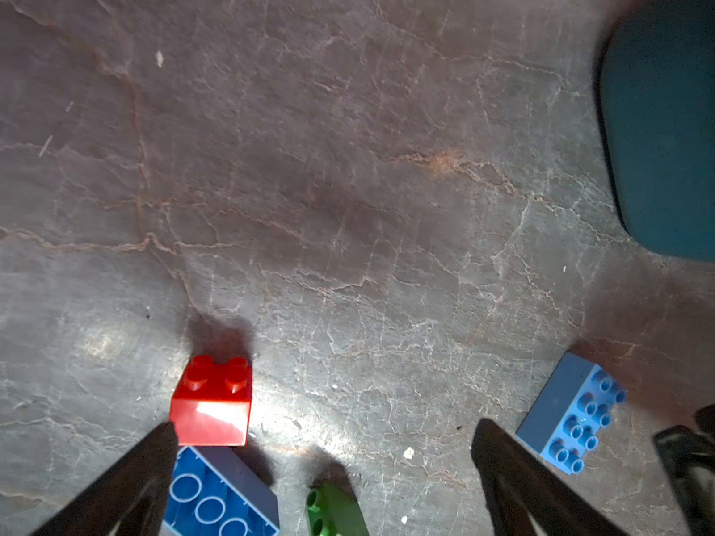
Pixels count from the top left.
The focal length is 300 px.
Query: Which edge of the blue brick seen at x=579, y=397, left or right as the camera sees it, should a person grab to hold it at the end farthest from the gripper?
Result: Right.
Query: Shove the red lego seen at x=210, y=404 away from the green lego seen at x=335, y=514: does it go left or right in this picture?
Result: Left.
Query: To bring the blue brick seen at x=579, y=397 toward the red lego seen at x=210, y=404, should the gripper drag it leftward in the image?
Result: Yes.
